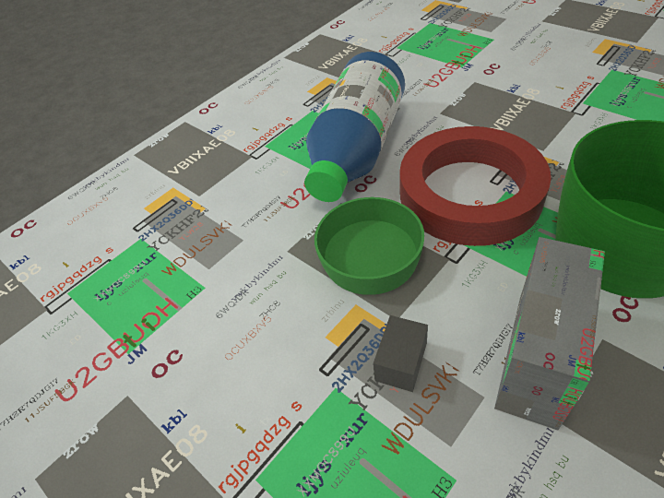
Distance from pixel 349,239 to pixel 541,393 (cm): 17cm
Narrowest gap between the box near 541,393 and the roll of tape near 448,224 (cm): 5cm
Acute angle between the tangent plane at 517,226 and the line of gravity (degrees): 0 deg
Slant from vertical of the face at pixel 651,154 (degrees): 4 deg
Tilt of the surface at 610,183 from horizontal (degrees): 82 deg
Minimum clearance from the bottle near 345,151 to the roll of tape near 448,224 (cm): 2cm
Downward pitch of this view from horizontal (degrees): 49 deg
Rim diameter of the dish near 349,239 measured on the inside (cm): 7cm
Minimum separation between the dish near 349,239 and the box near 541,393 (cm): 7cm
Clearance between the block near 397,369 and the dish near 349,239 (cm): 3cm
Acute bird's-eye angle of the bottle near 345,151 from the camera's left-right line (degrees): 72 deg
